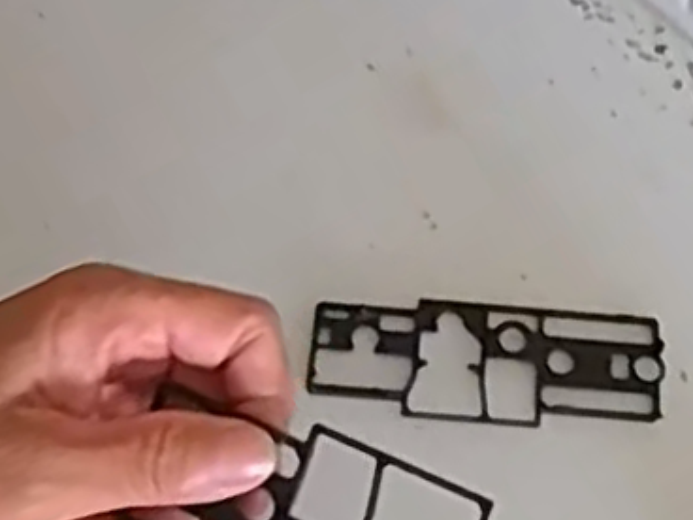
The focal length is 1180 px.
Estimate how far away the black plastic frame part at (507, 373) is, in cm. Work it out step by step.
Endpoints: (310, 346), (665, 377)
Physical size ≈ 12.3 cm
Size in the image = √((665 - 310)² + (377 - 346)²) = 356 px
Distance = focal length × physical size / size in the image = 1180 × 12.3 / 356 = 40.8 cm
